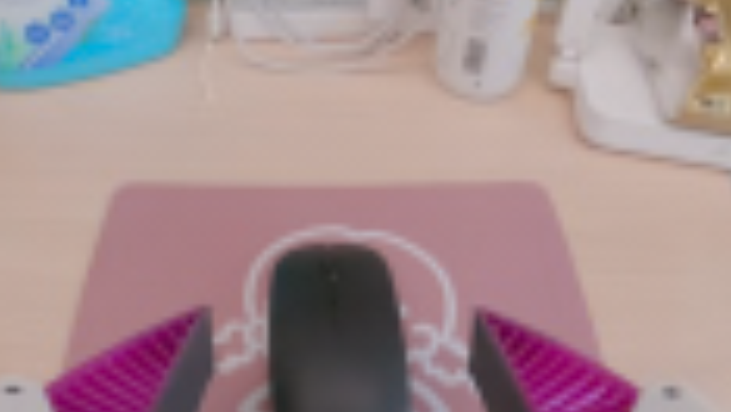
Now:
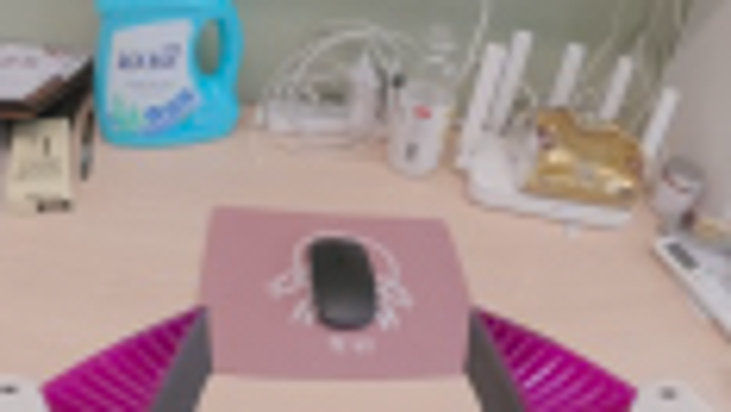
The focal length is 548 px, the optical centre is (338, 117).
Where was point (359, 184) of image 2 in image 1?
[385, 120]
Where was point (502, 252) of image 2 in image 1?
[648, 242]
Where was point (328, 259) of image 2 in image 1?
[308, 299]
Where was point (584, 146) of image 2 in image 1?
out of view
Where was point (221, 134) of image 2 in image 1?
[156, 52]
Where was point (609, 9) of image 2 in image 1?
out of view
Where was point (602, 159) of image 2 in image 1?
out of view
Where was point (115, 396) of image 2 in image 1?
on the gripper
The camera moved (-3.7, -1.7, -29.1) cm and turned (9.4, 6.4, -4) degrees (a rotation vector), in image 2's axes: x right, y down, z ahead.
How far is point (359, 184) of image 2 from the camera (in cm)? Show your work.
Same point in image 1: (385, 120)
Lens distortion: small
Corrected for the turn = (385, 120) rotated by (-9.4, -6.4, 4) degrees = (320, 212)
Shift in x = 320 - 359 = -39 px
Pixels from centre = 320 - 338 = -18 px
Depth = (focal length × move right - pixels from centre × move ahead) / shift = (548 × (-3.7) - (-18) × (-29.1)) / (-39) = (-2027.6 - 523.8) / (-39) = -2551.4 / (-39) = 65.4 cm
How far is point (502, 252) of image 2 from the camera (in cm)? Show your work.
Same point in image 1: (648, 242)
Lens distortion: too large to triangulate
Estimated depth ≈ 57.3 cm
